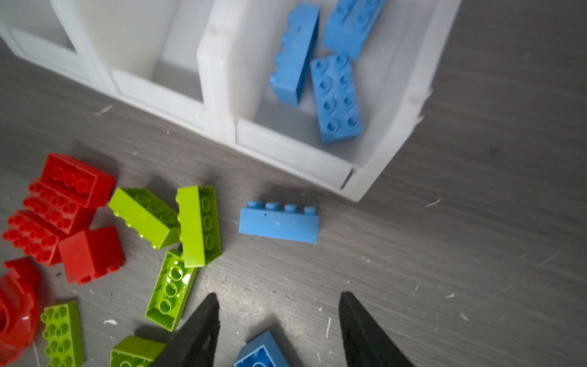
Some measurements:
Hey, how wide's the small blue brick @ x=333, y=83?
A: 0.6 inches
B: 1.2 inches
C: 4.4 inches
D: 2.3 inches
B
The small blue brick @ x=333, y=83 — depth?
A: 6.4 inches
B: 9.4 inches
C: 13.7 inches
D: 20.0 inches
A
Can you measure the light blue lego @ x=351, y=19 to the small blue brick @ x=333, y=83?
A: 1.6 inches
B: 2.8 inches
A
